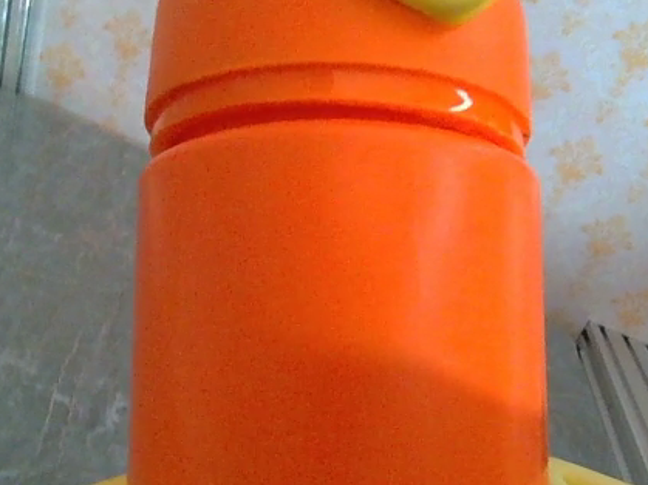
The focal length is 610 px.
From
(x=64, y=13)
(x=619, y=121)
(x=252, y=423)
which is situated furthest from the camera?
(x=64, y=13)

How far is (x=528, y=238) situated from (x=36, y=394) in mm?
317

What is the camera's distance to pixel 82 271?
0.430m

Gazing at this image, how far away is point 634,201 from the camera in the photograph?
63.4 centimetres

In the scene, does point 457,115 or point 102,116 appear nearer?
point 457,115

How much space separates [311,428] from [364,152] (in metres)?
0.027

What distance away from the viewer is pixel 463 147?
62mm

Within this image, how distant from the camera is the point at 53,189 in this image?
519 mm

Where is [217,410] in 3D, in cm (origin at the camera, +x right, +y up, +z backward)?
(-1.0, -1.6, -5.8)

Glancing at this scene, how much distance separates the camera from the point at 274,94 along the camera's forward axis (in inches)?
2.43

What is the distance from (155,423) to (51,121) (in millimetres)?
653

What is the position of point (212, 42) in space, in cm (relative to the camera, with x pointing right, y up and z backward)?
(-1.2, 2.1, -6.5)

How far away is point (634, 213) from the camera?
638mm

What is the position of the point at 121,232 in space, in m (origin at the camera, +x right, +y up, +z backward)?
(-0.164, 0.008, -0.496)

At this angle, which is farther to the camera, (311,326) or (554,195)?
(554,195)

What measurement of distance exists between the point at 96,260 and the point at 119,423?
0.162 meters

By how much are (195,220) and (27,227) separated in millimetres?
442

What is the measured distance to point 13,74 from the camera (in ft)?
2.295

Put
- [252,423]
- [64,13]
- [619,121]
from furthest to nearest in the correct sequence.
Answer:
1. [64,13]
2. [619,121]
3. [252,423]

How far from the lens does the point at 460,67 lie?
6.4 cm

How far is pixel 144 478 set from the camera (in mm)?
65
